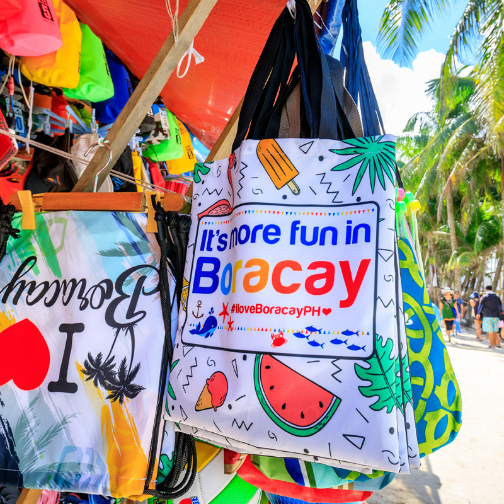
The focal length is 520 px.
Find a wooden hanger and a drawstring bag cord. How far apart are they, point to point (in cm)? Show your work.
Wooden hanger: pixel (94, 203), depth ≈ 76.4 cm
Drawstring bag cord: pixel (176, 264), depth ≈ 75.3 cm
Offset in the image plane ≈ 15.2 cm
Depth offset = 76.4 - 75.3 = 1.1 cm
Total distance = √(offset in the image plane² + depth offset²) = √(15.2² + 1.1²) = 15.2 cm
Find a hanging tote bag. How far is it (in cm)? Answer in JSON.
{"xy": [68, 362], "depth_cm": 71.6}
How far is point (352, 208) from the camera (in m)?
0.640
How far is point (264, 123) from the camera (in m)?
0.754
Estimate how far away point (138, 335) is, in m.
0.715
